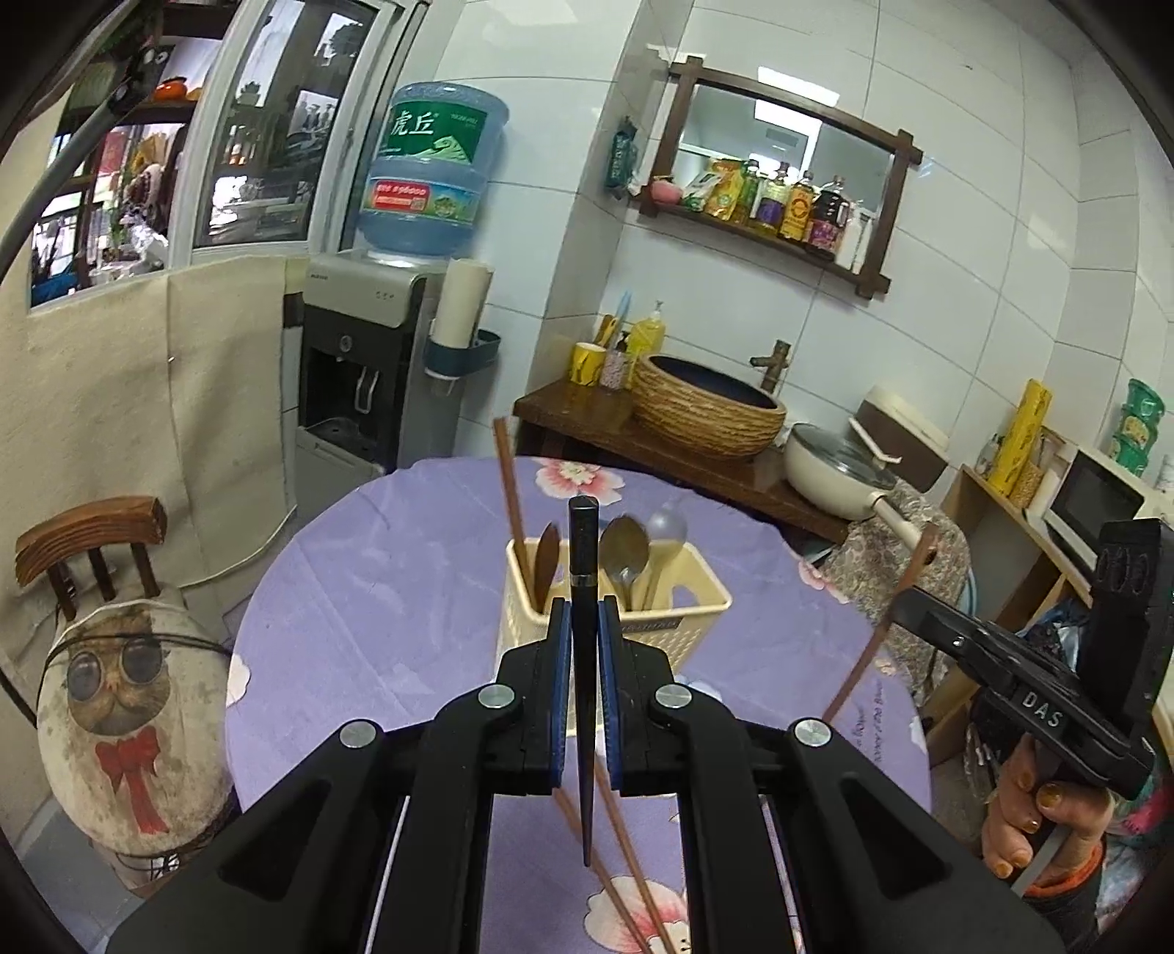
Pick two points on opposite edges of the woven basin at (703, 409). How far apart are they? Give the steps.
True span ≈ 34.3 cm
Edge pixels: (633, 380), (773, 439)
Span in pixels = √((773 − 633)² + (439 − 380)²) = 152 px
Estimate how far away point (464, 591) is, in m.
0.436
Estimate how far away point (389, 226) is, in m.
0.721
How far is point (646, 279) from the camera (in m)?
1.204
